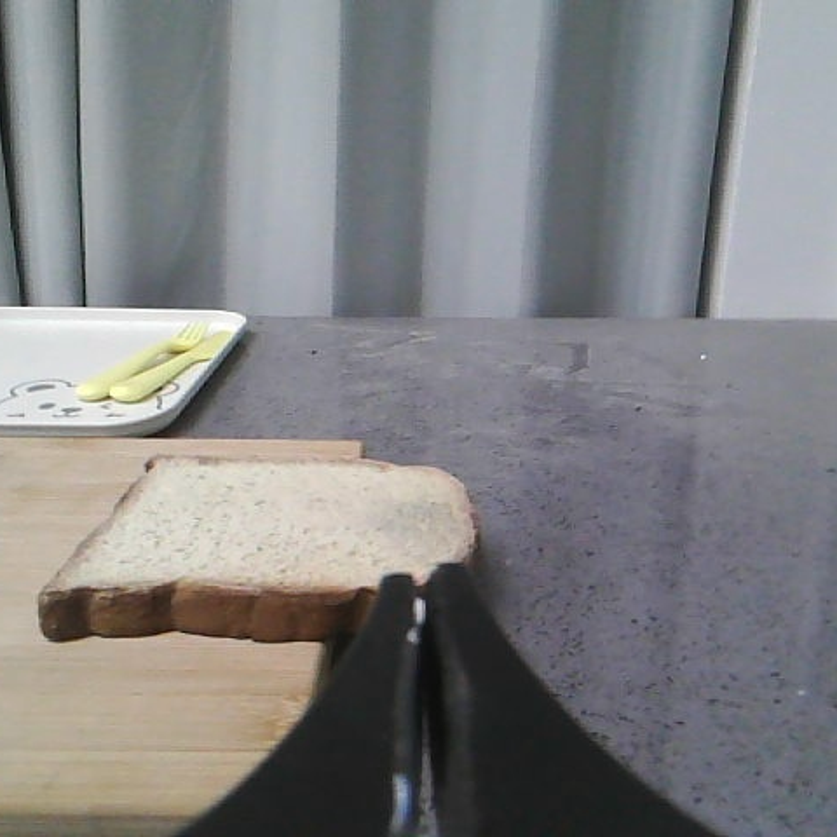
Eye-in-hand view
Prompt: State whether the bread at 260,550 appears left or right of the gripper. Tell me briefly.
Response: Easy: left.

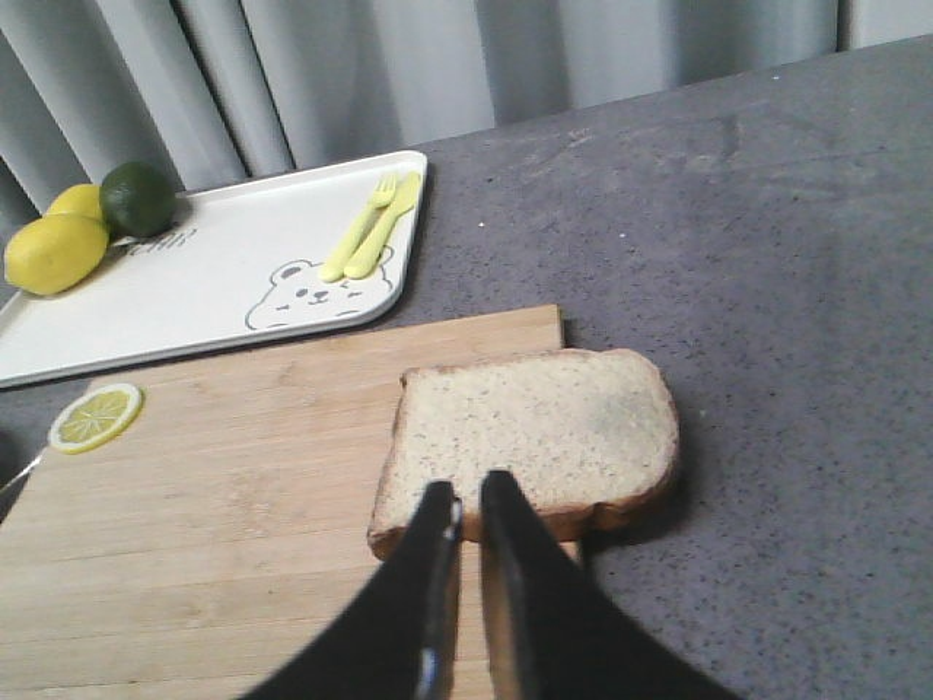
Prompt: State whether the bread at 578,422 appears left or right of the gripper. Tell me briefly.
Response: Easy: right.

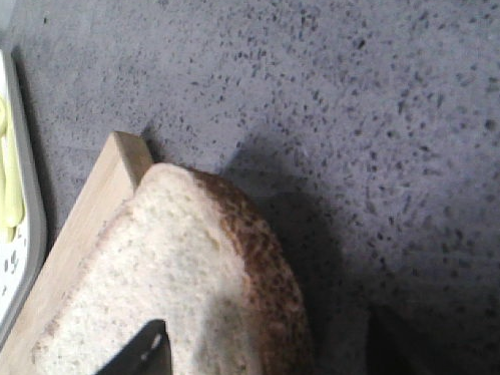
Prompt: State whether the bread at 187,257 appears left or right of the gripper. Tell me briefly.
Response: Easy: left.

